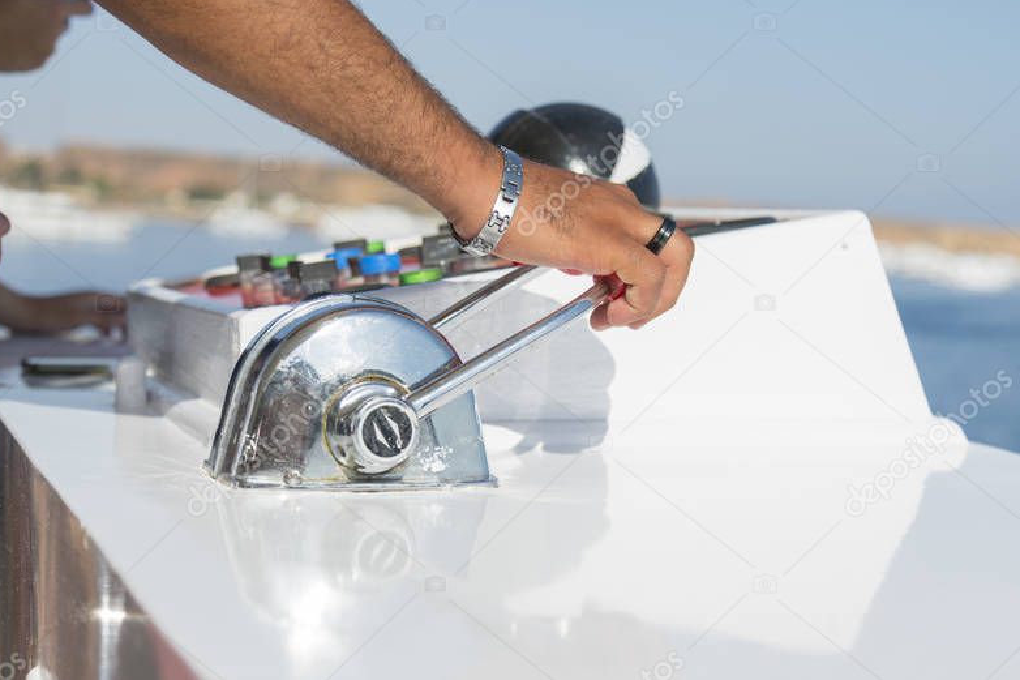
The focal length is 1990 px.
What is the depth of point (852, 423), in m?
1.335
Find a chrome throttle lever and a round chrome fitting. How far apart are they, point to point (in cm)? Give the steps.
Chrome throttle lever: pixel (398, 415), depth ≈ 107.2 cm
Round chrome fitting: pixel (371, 427), depth ≈ 106.8 cm
Offset in the image plane ≈ 1.5 cm
Depth offset = 107.2 − 106.8 = 0.4 cm
Total distance = √(offset in the image plane² + depth offset²) = √(1.5² + 0.4²) = 1.6 cm
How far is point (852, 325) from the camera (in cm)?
136.1
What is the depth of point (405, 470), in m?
1.092
